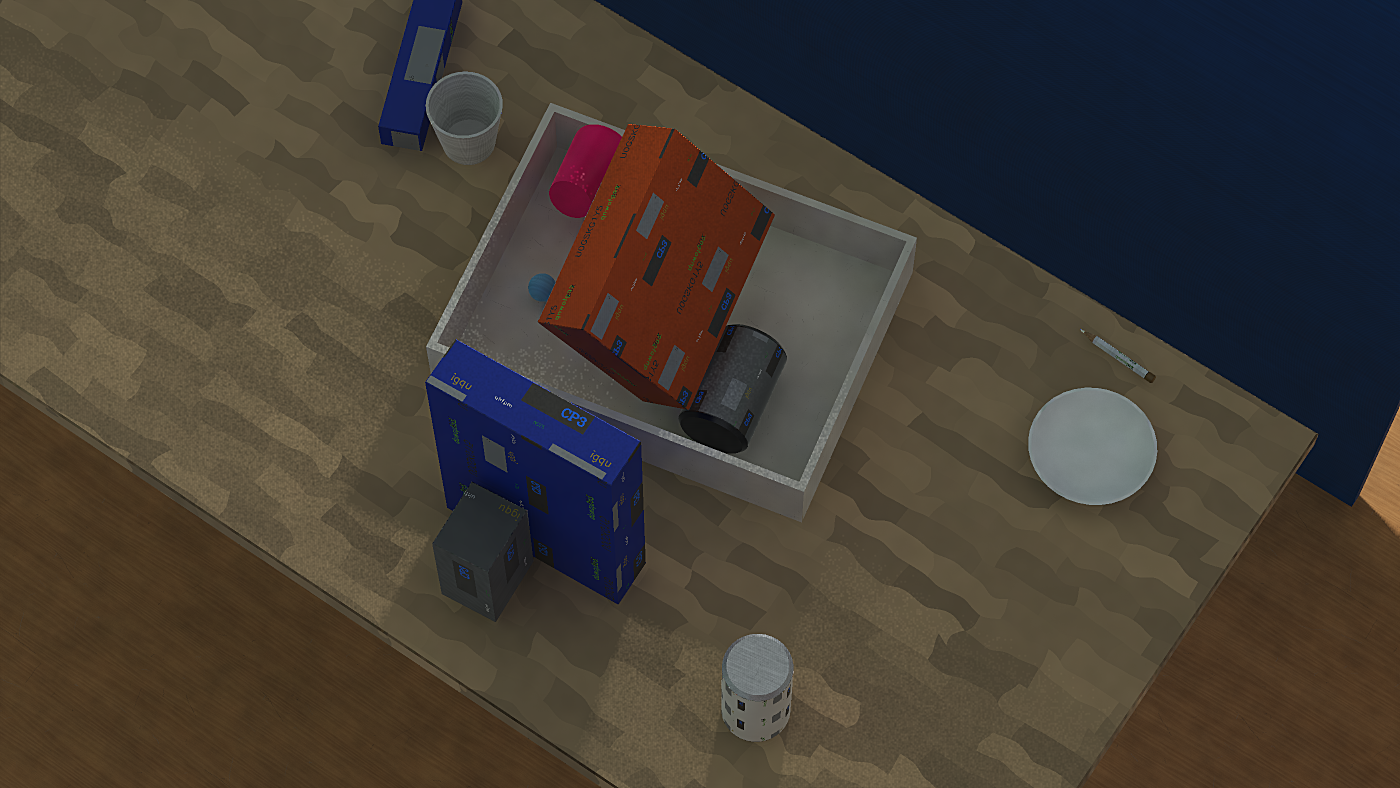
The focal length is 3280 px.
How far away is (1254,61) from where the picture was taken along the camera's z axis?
346.3cm

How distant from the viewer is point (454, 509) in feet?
10.135

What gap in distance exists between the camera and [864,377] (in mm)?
3279

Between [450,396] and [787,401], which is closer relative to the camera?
[450,396]

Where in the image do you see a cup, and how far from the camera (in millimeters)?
(465, 116), 3408 millimeters

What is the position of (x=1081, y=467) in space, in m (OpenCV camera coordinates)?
(0.377, 0.073, 3.244)

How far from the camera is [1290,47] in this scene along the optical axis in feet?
11.160

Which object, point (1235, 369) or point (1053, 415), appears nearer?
point (1053, 415)

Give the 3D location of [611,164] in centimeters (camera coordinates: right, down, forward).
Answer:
(-8.5, -22.1, 316.8)

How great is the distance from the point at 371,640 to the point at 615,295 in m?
1.070

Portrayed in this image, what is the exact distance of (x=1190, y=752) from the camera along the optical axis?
3.986 m

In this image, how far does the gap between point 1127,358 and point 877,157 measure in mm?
930

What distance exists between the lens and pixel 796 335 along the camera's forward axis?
3.307m

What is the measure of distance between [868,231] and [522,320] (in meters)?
0.360

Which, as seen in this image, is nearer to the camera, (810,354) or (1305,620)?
(810,354)

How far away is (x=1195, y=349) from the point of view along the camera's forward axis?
13.276 ft

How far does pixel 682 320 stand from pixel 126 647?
1170mm

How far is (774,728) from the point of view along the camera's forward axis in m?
3.101
